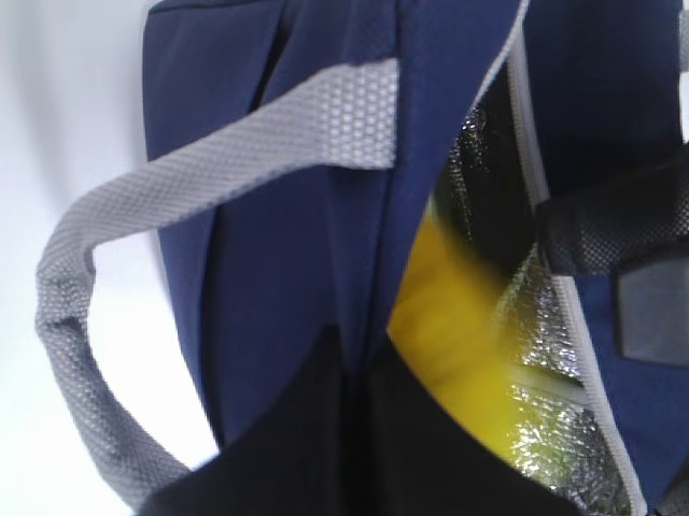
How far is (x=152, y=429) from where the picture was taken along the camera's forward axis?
30.2 centimetres

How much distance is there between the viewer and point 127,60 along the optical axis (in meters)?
0.28

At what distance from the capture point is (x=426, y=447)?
7.2cm

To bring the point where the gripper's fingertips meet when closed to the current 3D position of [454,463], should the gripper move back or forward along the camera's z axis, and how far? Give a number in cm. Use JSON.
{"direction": "back", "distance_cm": 5.3}

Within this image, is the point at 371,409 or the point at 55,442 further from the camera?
the point at 55,442

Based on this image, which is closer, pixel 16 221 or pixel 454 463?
pixel 454 463

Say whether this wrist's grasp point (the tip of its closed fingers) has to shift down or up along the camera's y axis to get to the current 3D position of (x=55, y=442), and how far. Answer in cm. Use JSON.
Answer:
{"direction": "down", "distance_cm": 7.8}

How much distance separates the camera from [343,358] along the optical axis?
9.9 cm

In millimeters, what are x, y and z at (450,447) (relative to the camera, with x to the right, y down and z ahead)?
(14, 28, 72)

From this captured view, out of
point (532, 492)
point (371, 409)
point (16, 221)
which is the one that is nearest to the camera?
point (532, 492)

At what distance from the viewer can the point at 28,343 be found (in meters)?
0.28

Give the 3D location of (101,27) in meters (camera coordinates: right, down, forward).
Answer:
(-0.127, -0.112, 0.280)

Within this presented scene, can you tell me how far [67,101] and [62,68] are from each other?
1.7cm

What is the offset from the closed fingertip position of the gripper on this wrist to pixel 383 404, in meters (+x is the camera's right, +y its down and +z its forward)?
(0.004, -0.006, -0.036)

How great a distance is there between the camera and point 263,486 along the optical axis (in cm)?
6.0

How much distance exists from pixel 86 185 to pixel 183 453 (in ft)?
0.53

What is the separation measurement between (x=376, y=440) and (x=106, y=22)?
0.28m

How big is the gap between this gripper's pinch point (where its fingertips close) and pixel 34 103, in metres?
0.24

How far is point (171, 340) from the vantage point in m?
0.30

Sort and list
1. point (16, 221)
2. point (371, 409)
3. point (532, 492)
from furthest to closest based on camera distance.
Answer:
point (16, 221)
point (371, 409)
point (532, 492)

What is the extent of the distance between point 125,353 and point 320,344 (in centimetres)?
22.6

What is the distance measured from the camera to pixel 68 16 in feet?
0.90

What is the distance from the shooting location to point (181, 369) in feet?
1.00

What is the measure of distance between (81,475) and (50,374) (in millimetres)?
60

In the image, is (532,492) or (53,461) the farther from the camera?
(53,461)

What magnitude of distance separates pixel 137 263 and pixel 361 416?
231 mm

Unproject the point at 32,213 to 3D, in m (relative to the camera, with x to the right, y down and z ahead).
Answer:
(-0.162, -0.014, 0.278)
